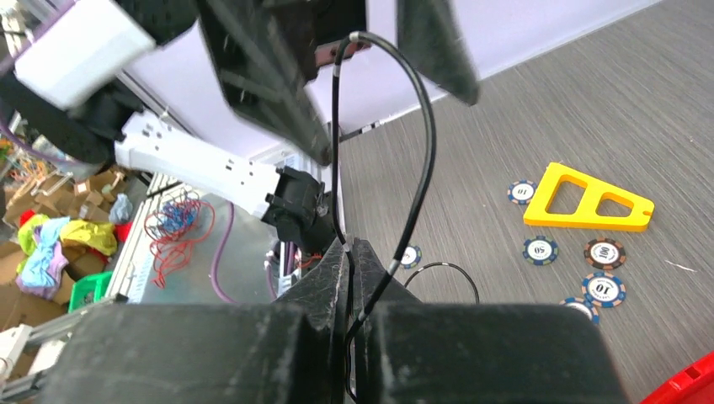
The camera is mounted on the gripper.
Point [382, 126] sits 72.6 cm from the camera.
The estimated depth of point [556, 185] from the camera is 47.6 cm.
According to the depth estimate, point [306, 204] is 50.9 cm from the camera.
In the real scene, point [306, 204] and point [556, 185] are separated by 33.7 cm, point to point.
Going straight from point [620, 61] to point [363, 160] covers 44.4 cm.
